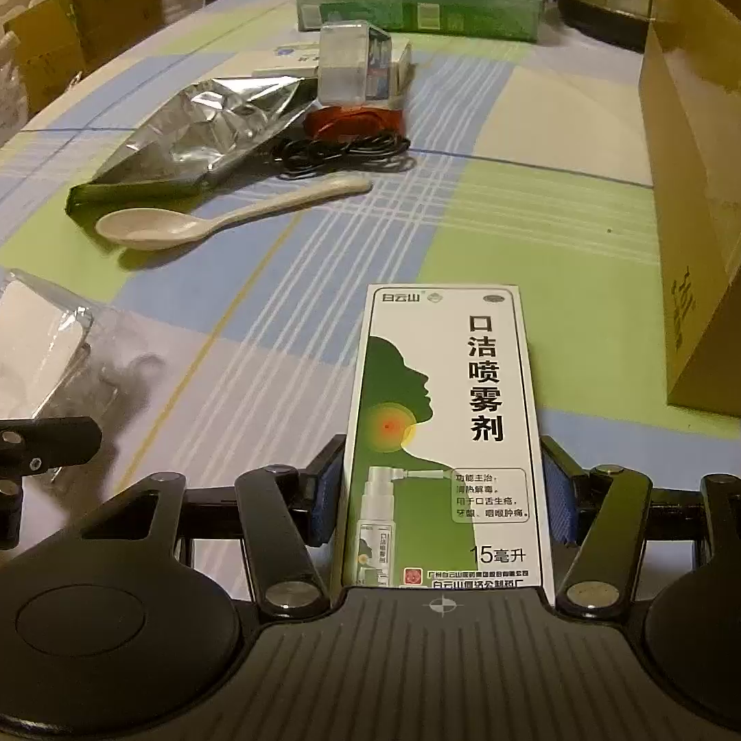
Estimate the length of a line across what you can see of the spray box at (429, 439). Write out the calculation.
Actual size ≈ 4.8 cm
Edges: (347, 436), (538, 445)
Size in pixels = √((538 - 347)² + (445 - 436)²) = 191 px
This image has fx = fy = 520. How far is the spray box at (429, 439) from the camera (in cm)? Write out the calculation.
Depth = focal length · actual size / size in pixels = 520 · 4.8 / 191 = 13.1 cm
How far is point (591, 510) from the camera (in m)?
0.09
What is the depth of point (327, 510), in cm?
10.5
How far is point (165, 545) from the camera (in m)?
0.06
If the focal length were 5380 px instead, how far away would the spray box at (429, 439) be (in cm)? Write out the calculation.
Depth = focal length · actual size / size in pixels = 5380 · 4.8 / 191 = 135.2 cm
